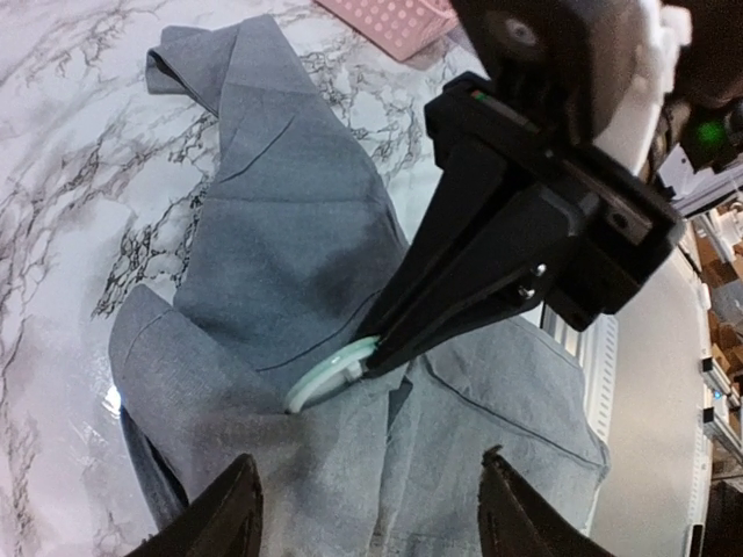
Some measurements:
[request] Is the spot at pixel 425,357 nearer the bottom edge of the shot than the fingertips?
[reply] No.
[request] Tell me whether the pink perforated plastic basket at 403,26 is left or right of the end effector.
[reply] Right, no doubt.
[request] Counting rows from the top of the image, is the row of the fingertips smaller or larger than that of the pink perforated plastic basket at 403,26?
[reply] The row number is larger for the fingertips.
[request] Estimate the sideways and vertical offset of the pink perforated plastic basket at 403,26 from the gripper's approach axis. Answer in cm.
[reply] The gripper should go 3.6 centimetres right and 17.4 centimetres up.
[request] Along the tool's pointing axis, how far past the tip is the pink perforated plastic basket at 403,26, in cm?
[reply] About 39.0 centimetres, forward only.
